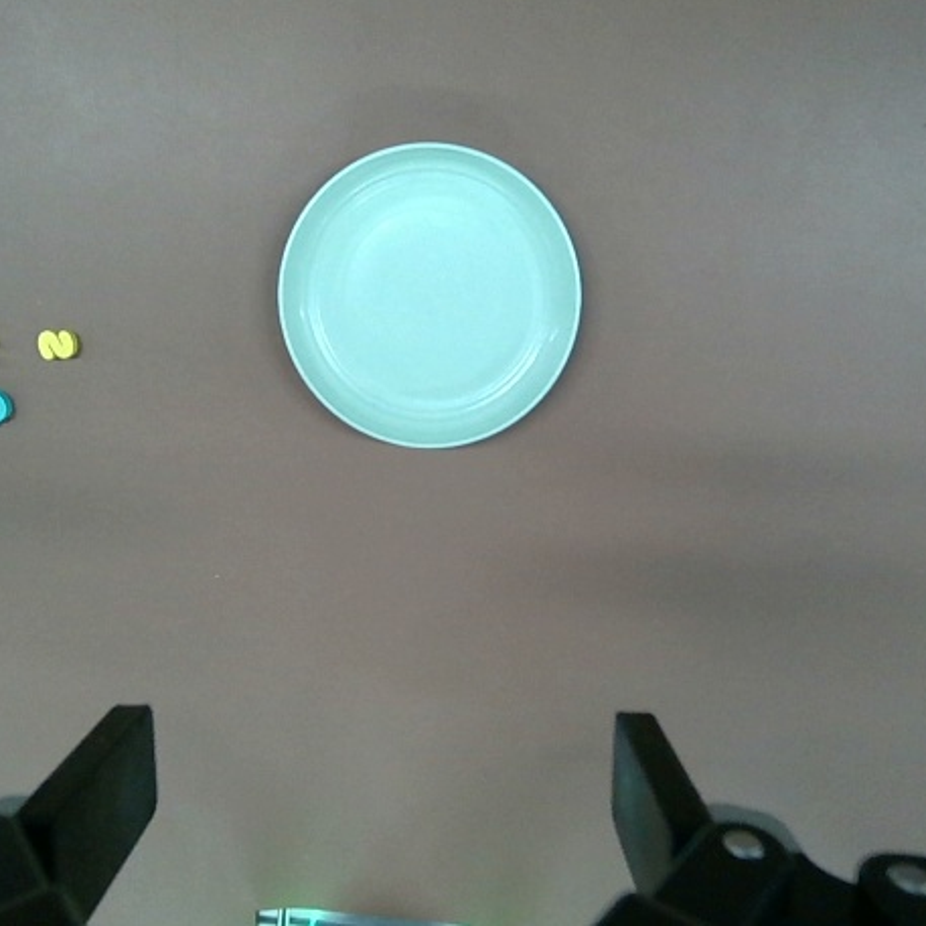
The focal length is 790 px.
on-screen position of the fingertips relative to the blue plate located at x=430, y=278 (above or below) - Below
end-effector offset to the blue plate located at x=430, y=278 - Right by 0.6 centimetres, up by 12.7 centimetres, forward by 38.7 centimetres
